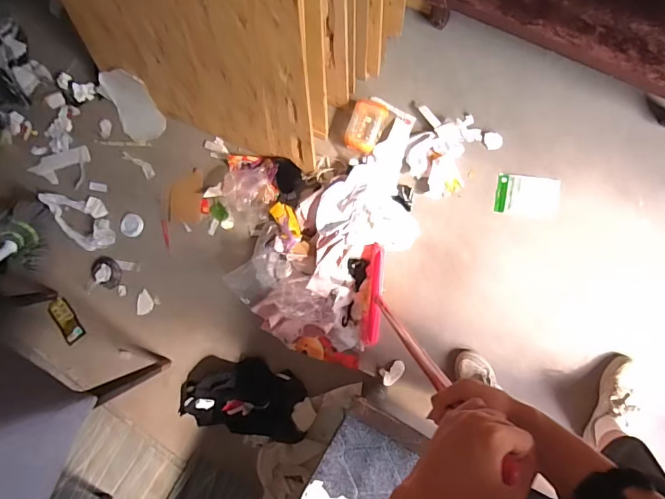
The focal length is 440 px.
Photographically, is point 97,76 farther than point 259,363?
Yes

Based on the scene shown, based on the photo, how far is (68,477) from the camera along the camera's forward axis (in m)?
1.70

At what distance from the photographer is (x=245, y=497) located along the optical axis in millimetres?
1530

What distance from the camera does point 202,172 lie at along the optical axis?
1613mm

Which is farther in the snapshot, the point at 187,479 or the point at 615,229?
the point at 187,479

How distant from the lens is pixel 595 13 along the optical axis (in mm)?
844

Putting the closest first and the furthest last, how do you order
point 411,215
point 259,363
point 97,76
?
point 411,215
point 259,363
point 97,76

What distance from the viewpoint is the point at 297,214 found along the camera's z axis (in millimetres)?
1410

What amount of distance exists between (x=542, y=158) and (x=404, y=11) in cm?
62.3

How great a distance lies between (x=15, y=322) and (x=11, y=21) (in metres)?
1.17

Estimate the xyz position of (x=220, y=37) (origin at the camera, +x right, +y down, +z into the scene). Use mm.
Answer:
(-286, -555, 1178)

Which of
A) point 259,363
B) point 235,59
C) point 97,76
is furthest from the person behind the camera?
point 97,76

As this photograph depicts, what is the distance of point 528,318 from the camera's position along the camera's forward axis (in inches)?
51.61

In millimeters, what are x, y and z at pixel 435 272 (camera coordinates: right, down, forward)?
(334, 73, 1373)

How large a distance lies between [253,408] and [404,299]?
63.6cm

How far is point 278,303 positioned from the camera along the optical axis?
4.296 feet

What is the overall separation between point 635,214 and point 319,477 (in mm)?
1160

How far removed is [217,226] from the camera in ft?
5.25

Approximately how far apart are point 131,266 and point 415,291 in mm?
1055

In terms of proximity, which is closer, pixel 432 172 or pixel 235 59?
pixel 235 59

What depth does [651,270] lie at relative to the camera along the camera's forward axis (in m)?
1.22

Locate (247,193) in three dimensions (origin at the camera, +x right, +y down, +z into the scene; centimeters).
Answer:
(-26.8, -18.3, 145.2)

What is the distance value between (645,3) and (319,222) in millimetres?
938
